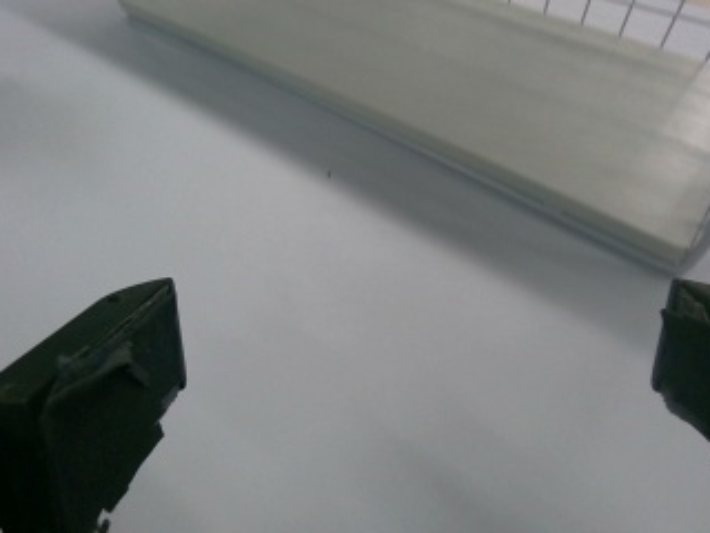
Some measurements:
[request] In three-dimensional space, how far apart are pixel (287, 374) and pixel (455, 427), in cm?
[reply] About 6.4 cm.
[request] Tell me the distance between pixel (291, 485) and pixel (591, 154). [cm]
[reply] Somewhere around 19.4 cm.
[request] Estimate how far from the lens pixel (591, 154) is. [cm]
[reply] Around 22.4 cm.
[request] I need to know: is pixel (287, 374) nearer the camera than pixel (595, 154) is? Yes or no?
[reply] yes
[request] Verify: pixel (265, 327) has smaller depth from the camera than pixel (291, 485). Yes or no?
[reply] no
